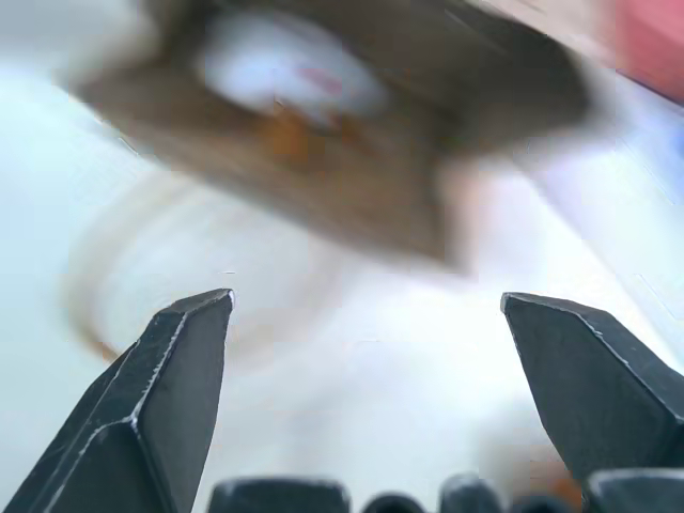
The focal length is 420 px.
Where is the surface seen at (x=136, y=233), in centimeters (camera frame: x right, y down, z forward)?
(-9.2, -1.0, 19.2)

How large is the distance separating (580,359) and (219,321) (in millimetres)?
72

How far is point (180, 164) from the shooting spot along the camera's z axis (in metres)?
0.213

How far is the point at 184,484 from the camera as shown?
68 mm

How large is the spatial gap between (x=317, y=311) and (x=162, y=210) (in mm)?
88

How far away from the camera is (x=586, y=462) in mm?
73

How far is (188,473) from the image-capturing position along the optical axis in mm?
70

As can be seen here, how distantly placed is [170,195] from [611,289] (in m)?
0.259

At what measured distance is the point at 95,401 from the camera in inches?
2.34

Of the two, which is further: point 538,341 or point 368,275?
point 368,275

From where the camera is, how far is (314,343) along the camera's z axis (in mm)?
186

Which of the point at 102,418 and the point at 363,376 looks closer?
the point at 102,418

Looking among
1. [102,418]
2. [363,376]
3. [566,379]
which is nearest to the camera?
[102,418]

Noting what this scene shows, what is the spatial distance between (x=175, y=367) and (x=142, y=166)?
16.9 centimetres

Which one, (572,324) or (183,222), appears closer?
(572,324)

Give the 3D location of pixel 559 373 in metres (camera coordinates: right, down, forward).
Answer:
(0.043, 0.023, 0.081)

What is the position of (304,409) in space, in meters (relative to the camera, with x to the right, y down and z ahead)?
(-0.013, 0.060, 0.164)

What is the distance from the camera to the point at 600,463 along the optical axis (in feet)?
0.227

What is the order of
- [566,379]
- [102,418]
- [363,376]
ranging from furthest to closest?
1. [363,376]
2. [566,379]
3. [102,418]

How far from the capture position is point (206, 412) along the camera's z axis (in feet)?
0.266

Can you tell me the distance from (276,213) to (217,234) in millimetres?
31

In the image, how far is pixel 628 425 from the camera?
2.48 inches
